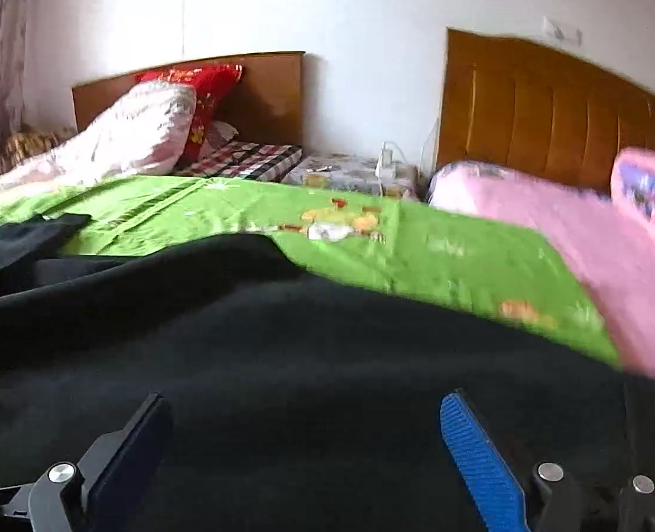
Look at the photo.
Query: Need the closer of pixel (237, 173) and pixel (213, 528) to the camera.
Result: pixel (213, 528)
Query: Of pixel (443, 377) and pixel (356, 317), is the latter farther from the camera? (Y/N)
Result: Y
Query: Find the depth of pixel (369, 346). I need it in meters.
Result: 0.243
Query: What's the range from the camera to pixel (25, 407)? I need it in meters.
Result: 0.174
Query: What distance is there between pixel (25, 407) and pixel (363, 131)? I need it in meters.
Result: 1.652
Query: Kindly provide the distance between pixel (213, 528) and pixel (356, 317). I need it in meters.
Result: 0.174
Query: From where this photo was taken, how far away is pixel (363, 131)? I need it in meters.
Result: 1.613
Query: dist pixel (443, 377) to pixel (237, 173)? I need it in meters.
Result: 1.228
